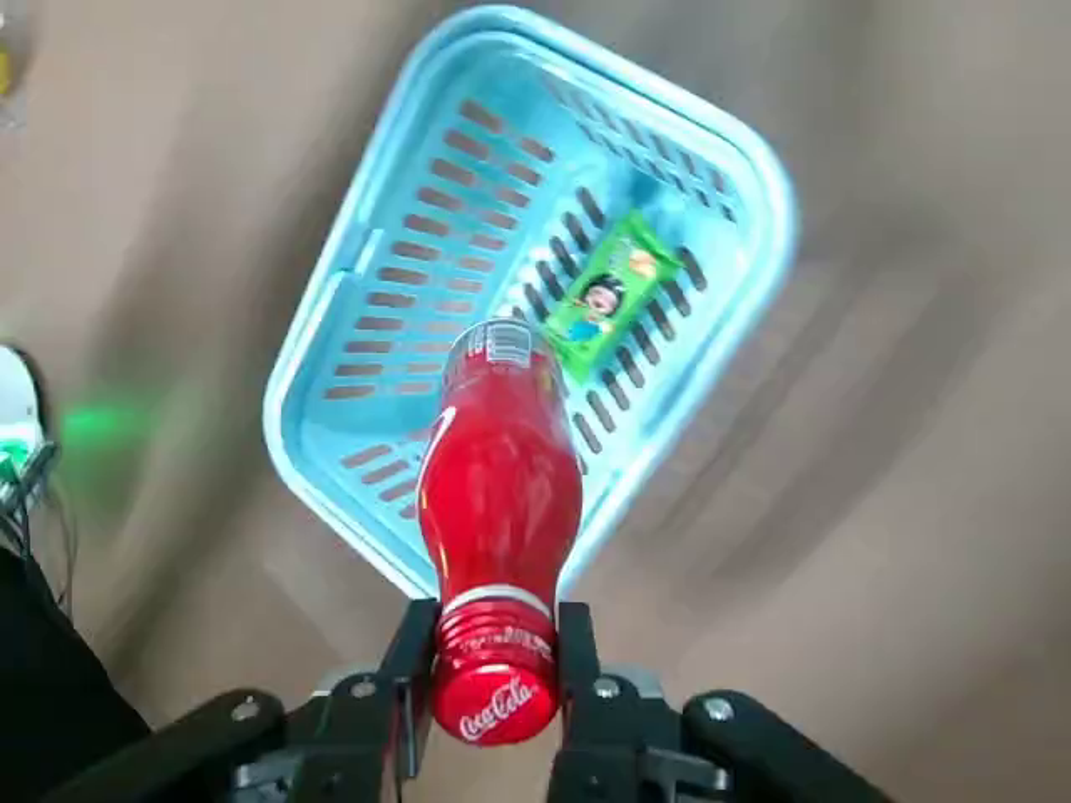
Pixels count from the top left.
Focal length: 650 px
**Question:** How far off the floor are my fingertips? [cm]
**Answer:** 37.0 centimeters

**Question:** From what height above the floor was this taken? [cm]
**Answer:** 50.2 centimeters

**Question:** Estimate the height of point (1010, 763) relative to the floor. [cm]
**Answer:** 0.0 centimeters

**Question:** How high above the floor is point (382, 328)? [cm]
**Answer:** 12.4 centimeters

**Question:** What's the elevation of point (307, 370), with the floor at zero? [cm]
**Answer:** 17.5 centimeters

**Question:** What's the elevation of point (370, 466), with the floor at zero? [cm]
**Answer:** 13.3 centimeters

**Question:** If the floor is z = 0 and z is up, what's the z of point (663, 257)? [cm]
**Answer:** 3.1 centimeters

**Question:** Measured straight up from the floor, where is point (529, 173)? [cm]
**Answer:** 5.0 centimeters

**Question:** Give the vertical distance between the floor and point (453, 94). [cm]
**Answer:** 16.1 centimeters

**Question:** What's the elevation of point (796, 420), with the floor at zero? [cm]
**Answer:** 0.0 centimeters

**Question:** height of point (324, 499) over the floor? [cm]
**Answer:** 18.4 centimeters

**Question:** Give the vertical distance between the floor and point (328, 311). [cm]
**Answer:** 17.9 centimeters

